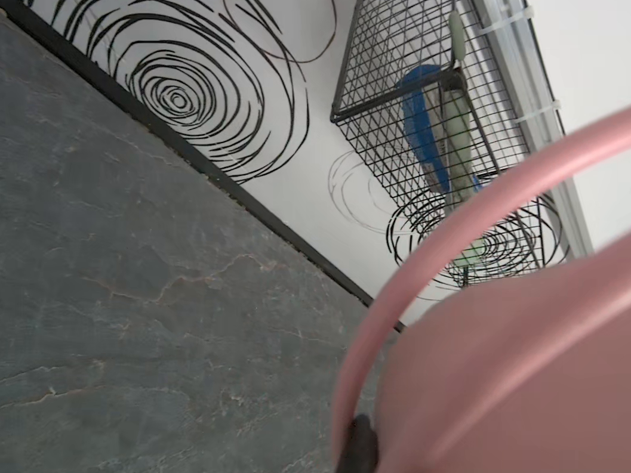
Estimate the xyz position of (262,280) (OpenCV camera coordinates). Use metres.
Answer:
(-0.070, 0.058, 0.605)

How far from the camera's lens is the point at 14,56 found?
0.42 m

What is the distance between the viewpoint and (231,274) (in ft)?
1.85

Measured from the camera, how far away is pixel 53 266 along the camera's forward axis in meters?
0.41

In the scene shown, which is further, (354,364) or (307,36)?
(307,36)

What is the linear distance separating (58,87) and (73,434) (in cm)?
30.6

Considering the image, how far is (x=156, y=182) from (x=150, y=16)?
0.17 meters

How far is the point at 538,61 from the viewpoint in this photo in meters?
0.34

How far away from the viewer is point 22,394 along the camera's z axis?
0.38 m

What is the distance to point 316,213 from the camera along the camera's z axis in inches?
26.34

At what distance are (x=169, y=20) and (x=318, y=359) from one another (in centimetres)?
48.7

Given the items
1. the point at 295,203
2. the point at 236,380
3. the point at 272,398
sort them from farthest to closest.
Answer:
the point at 295,203 > the point at 272,398 > the point at 236,380

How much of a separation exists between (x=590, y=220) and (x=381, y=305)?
2.048 ft

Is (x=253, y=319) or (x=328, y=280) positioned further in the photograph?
(x=328, y=280)

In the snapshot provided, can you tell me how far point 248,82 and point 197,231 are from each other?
0.607ft

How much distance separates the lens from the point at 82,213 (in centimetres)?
43.8

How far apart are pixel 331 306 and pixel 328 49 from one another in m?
0.42

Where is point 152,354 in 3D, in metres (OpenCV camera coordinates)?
(-0.164, 0.113, 0.465)

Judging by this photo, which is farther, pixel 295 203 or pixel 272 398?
pixel 295 203

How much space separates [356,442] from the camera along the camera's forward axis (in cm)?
8.2

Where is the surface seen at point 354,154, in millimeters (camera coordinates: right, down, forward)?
(58, -109, 559)

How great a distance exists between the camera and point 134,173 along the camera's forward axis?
486 millimetres

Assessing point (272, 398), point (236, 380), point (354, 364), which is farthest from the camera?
point (272, 398)
